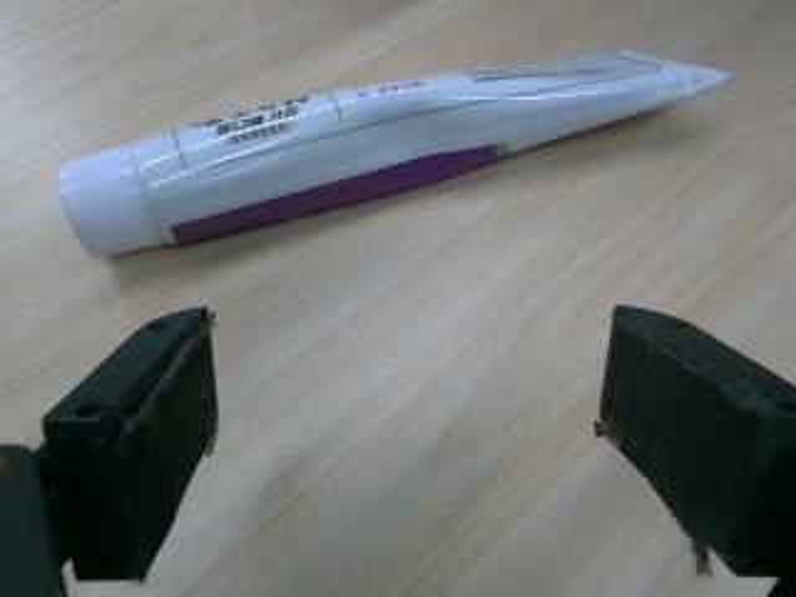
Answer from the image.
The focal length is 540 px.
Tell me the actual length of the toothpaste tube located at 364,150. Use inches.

7.4 in

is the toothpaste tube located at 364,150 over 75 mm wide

no

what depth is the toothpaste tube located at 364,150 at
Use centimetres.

15.3 cm

